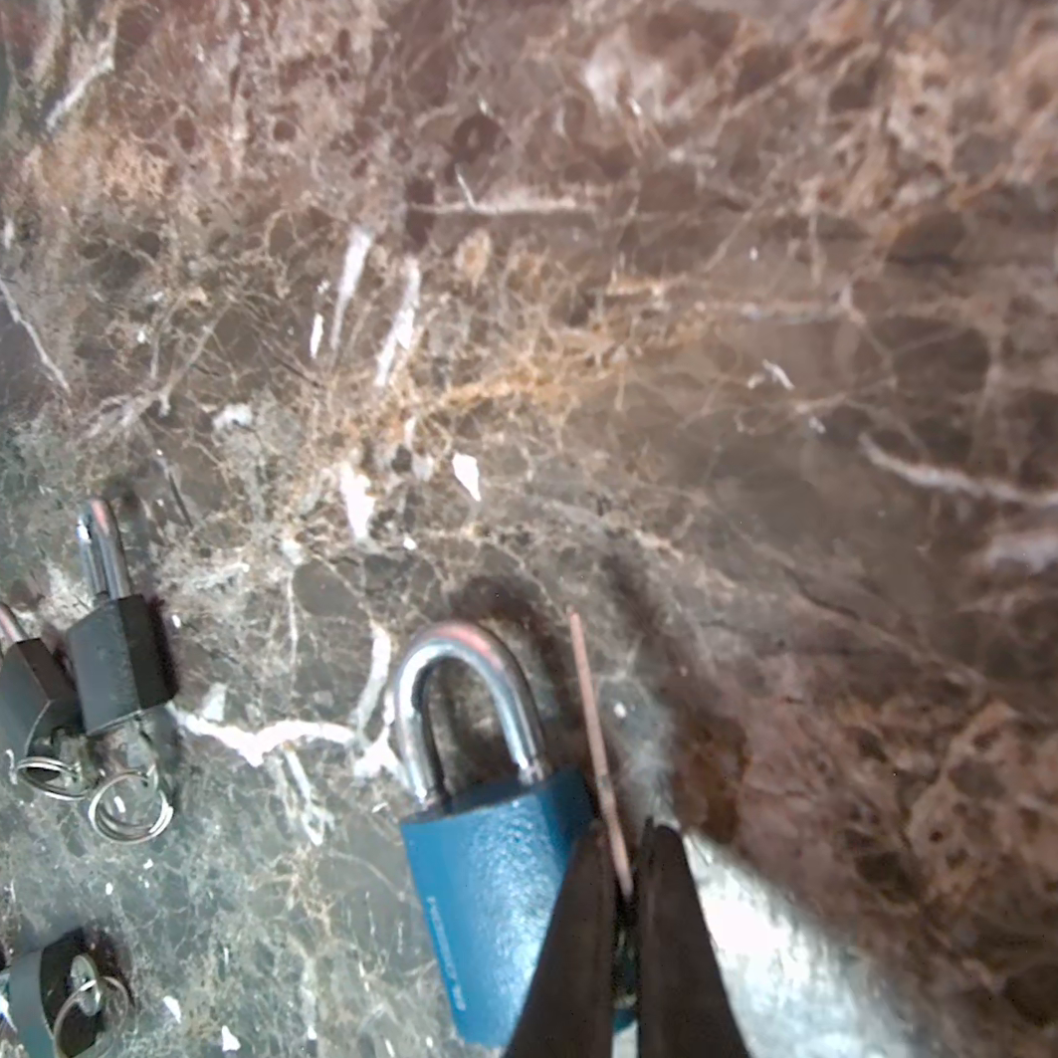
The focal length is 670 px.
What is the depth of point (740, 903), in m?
0.099
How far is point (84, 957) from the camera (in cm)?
20.3
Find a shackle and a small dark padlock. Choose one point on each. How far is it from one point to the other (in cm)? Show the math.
Shackle: at (99, 537), depth ~ 18.2 cm
Small dark padlock: at (111, 645), depth ~ 17.2 cm
Offset in the image plane ~ 2.7 cm
Depth offset = 18.2 - 17.2 = 1.0 cm
Total distance = sqrt(offset in the image plane**2 + depth offset**2) = sqrt(2.7**2 + 1.0**2) = 2.9 cm
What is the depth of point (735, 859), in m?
0.099
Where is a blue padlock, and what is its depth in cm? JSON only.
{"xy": [490, 840], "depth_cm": 10.4}
